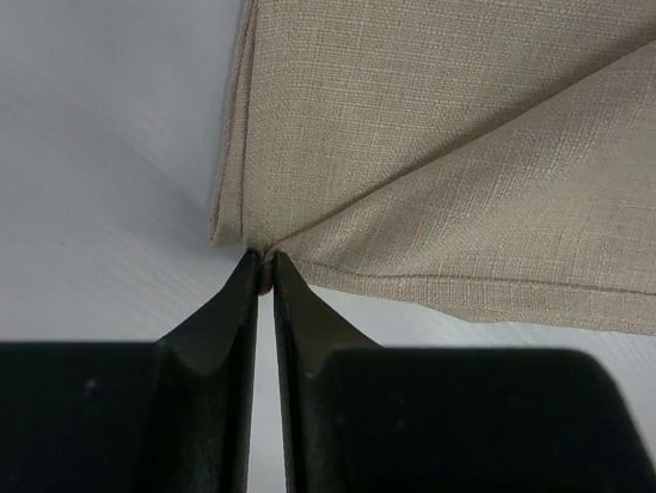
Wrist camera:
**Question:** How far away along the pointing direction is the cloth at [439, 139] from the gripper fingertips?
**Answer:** Something like 1.2 centimeters.

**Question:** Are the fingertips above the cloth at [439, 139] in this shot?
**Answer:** No.

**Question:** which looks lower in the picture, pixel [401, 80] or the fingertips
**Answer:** The fingertips are lower in the picture.

